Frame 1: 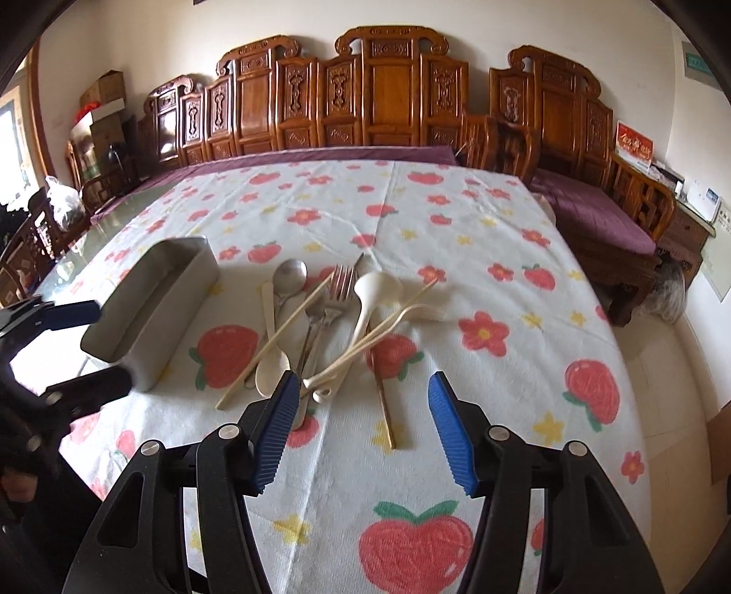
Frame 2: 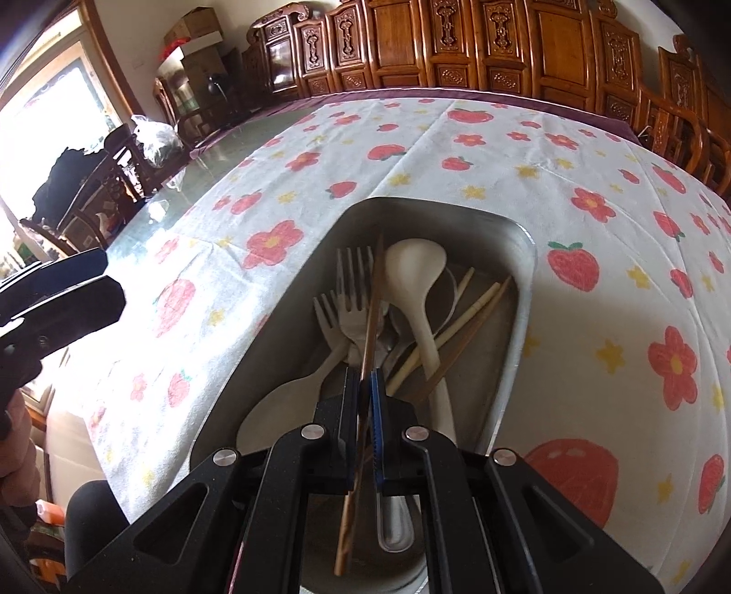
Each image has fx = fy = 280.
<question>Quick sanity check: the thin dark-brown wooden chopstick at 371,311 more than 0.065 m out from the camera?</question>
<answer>Yes</answer>
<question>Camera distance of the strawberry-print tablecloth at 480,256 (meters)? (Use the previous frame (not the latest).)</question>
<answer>0.354</answer>
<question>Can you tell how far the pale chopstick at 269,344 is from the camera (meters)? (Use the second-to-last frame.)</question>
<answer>0.262</answer>
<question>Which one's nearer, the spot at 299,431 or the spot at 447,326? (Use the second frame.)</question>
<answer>spot at 299,431</answer>
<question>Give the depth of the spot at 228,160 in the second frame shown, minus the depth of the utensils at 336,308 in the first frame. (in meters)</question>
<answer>0.212</answer>
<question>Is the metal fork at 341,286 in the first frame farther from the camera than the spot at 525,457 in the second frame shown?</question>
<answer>Yes</answer>
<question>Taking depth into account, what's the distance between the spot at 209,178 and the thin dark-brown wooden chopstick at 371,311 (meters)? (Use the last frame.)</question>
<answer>0.521</answer>
